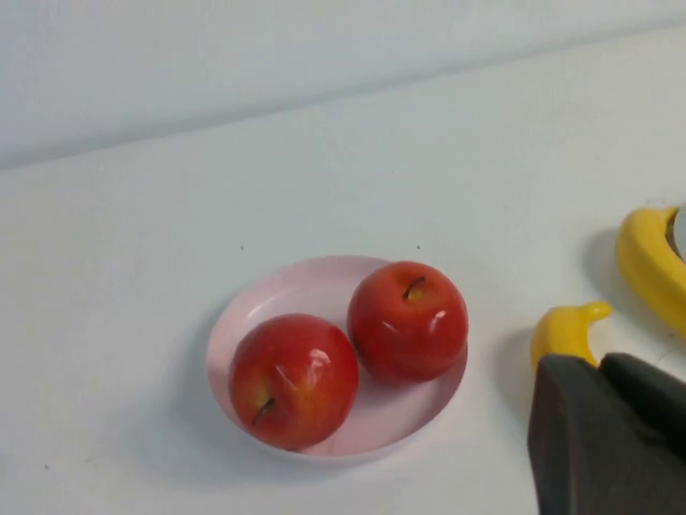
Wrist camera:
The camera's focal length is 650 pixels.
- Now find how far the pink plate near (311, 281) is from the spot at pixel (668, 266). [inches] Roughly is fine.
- Straight line: 10in.
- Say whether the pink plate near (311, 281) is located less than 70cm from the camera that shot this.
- yes
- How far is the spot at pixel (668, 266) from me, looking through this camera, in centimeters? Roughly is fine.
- The camera is 46cm from the spot at pixel (668, 266).
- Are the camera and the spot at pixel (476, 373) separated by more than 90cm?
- no
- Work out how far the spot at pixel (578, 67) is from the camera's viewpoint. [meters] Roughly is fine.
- Roughly 0.75m.
